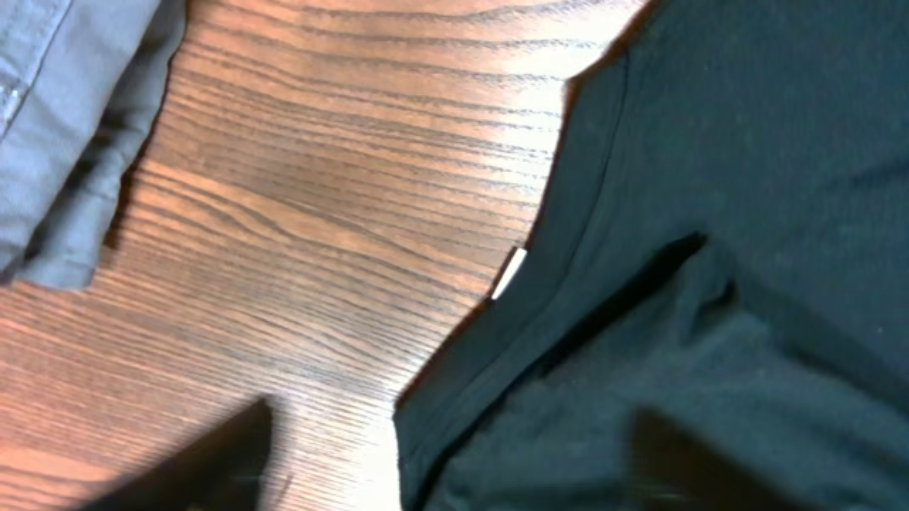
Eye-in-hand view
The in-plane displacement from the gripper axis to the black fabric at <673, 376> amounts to 105 mm to the right and 77 mm down.
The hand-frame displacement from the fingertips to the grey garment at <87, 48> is 109 mm to the left, 68 mm up and 78 mm forward.
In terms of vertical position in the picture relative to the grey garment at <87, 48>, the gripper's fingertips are further down.
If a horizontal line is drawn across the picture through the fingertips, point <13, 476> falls below it.
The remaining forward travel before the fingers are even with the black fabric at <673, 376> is 102 mm.
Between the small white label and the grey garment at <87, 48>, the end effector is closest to the small white label.
